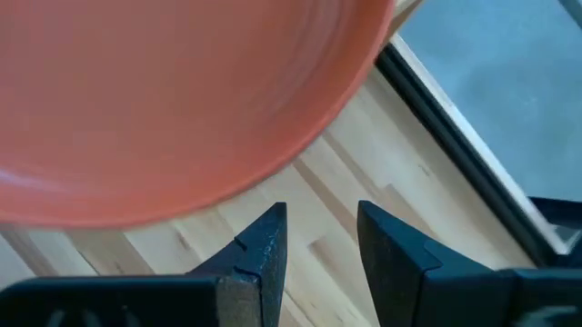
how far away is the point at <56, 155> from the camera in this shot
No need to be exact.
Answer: The camera is 11 centimeters from the point at <56, 155>.
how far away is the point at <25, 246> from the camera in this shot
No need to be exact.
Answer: The camera is 29 centimeters from the point at <25, 246>.
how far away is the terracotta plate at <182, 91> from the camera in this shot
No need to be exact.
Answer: The camera is 12 centimeters from the terracotta plate at <182, 91>.
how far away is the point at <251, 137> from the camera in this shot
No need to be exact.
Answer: The camera is 10 centimeters from the point at <251, 137>.
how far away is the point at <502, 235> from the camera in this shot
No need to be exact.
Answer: The camera is 33 centimeters from the point at <502, 235>.
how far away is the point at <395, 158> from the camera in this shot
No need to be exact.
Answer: The camera is 32 centimeters from the point at <395, 158>.
